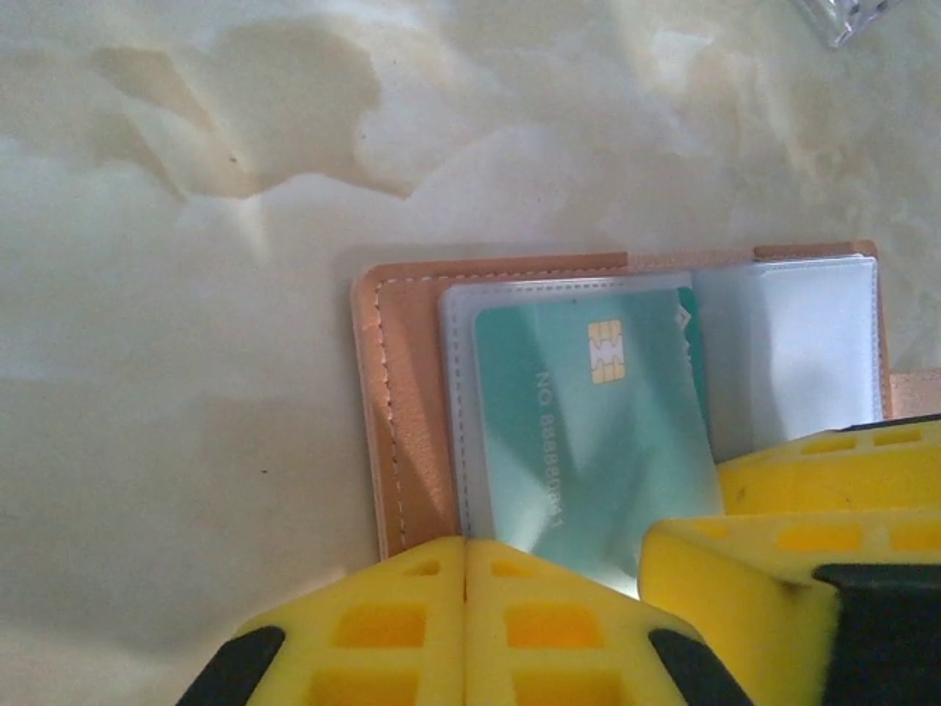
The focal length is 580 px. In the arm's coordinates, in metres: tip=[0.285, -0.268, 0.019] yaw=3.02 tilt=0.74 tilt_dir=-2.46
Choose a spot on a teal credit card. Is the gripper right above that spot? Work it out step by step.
Teal credit card: pixel (596, 441)
Spot straight below the gripper: (444, 558)
Offset right in the image ≈ 0.024 m
Offset up in the image ≈ 0.020 m
Image right, in the arm's axes = (cos(yaw), sin(yaw)) = (cos(3.02), sin(3.02)) = (-0.993, 0.121)
Image up, in the arm's axes = (-sin(yaw), cos(yaw)) = (-0.121, -0.993)
Move = offset right * image right + offset up * image up = 0.024 * (-0.993, 0.121) + 0.020 * (-0.121, -0.993) = (-0.026, -0.017) m
New position = tip + move = (0.285, -0.268) + (-0.026, -0.017) = (0.259, -0.285) m
Distance to move = sqrt((-0.026)^2 + (-0.017)^2) = 0.031 m
Lined up (within 0.02 m)? 0.031 >= 0.02, so no
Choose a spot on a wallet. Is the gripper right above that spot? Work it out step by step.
Wallet: pixel (397, 297)
Spot straight below the gripper: (444, 558)
Offset right in the image ≈ -0.011 m
Offset up in the image ≈ 0.044 m
Image right, in the arm's axes = (cos(yaw), sin(yaw)) = (cos(3.02), sin(3.02)) = (-0.993, 0.121)
Image up, in the arm's axes = (-sin(yaw), cos(yaw)) = (-0.121, -0.993)
Move = offset right * image right + offset up * image up = -0.011 * (-0.993, 0.121) + 0.044 * (-0.121, -0.993) = (0.006, -0.045) m
New position = tip + move = (0.285, -0.268) + (0.006, -0.045) = (0.291, -0.313) m
Distance to move = sqrt(0.006^2 + (-0.045)^2) = 0.045 m
Lined up (within 0.02 m)? 0.045 >= 0.02, so no
